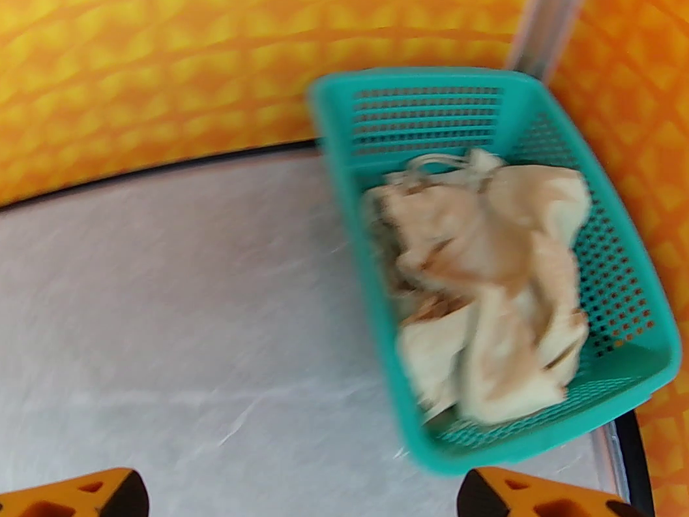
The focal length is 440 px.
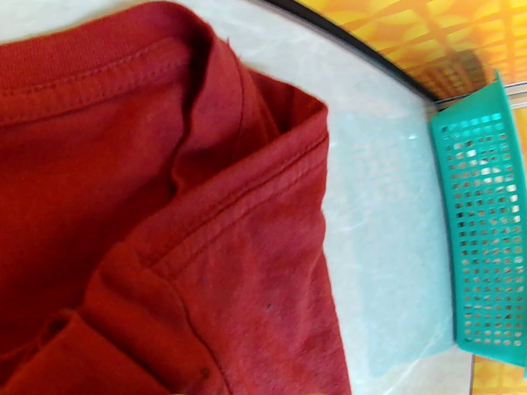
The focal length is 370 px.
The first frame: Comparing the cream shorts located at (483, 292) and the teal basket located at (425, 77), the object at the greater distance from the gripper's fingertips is the teal basket.
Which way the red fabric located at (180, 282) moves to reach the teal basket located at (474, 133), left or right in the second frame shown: right.
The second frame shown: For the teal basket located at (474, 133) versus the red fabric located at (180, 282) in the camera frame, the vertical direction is up.
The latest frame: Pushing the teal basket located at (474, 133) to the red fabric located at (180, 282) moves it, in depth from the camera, closer
